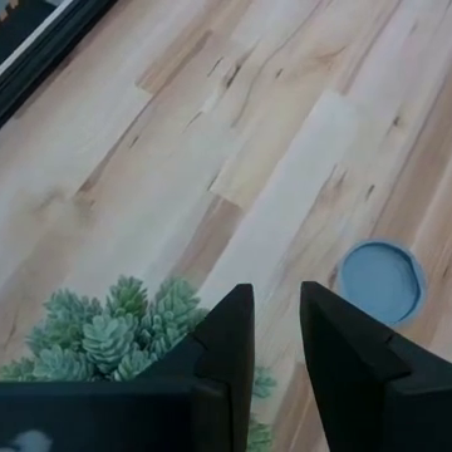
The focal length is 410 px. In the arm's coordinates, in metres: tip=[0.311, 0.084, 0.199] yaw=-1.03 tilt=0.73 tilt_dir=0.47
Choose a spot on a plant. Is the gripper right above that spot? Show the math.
Plant: at (116, 333)
Going straight down, the gripper lands at: (237, 359)
Error right in the picture: about -0.059 m
Error up in the picture: about 0.001 m
Picture right, in the arm's axes = (cos(yaw), sin(yaw)) = (cos(-1.03), sin(-1.03)) = (0.515, -0.857)
Picture up, in the arm's axes = (-sin(yaw), cos(yaw)) = (0.857, 0.515)
Move = error right * picture right + error up * picture up = -0.059 * (0.515, -0.857) + 0.001 * (0.857, 0.515) = (-0.030, 0.051) m
New position = tip + move = (0.311, 0.084) + (-0.030, 0.051) = (0.281, 0.135) m
Length of the move = sqrt((-0.030)^2 + 0.051^2) = 0.059 m
Lined up (within 0.02 m)? 0.059 >= 0.02, so no
